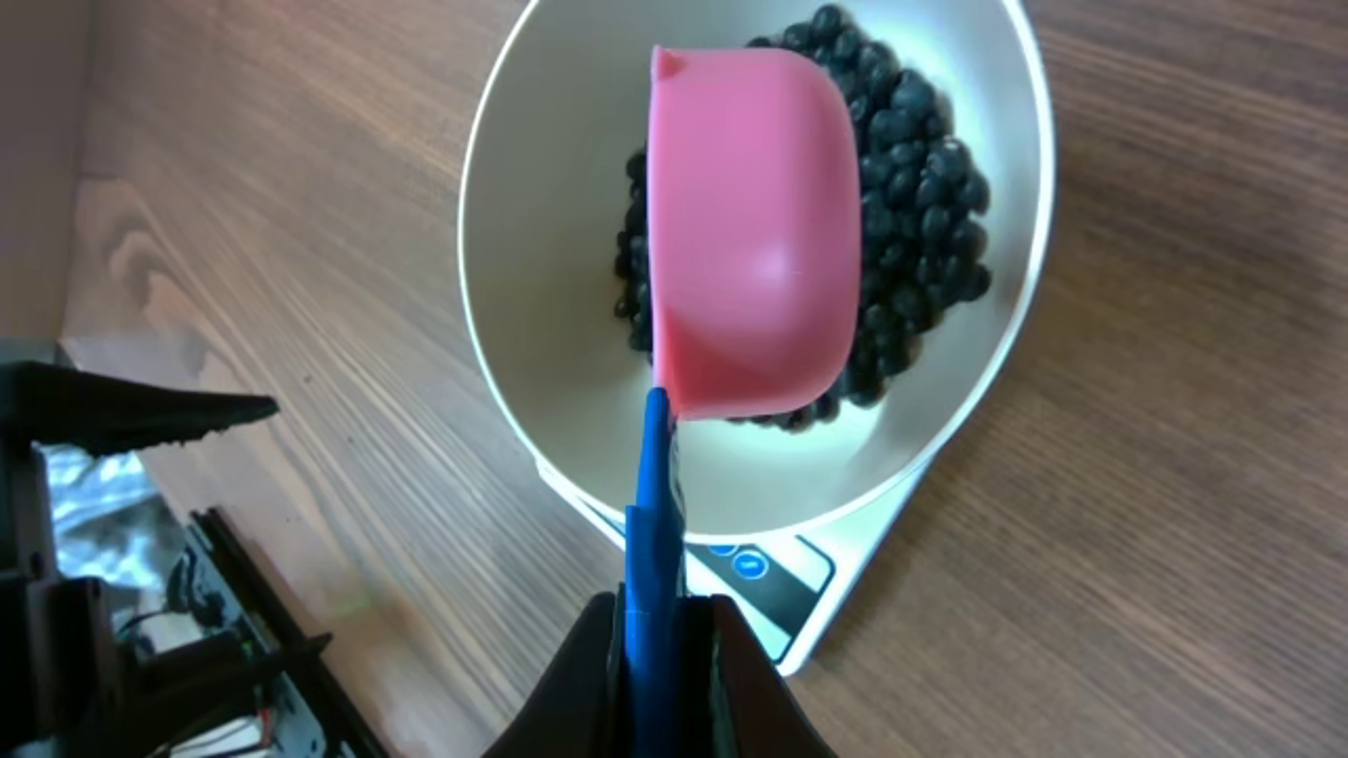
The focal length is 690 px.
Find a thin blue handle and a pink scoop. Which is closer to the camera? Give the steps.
Thin blue handle: pixel (658, 512), depth ~ 7.9 cm
Pink scoop: pixel (750, 165), depth ~ 12.0 cm
Compare the depths: 7.9 < 12.0
Answer: thin blue handle
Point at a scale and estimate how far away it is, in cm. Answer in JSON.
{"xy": [788, 575], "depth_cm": 25.1}
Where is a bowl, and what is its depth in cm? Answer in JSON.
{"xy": [769, 481], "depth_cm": 20.1}
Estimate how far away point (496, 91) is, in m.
0.210
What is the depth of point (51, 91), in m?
0.645
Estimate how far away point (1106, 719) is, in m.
0.216
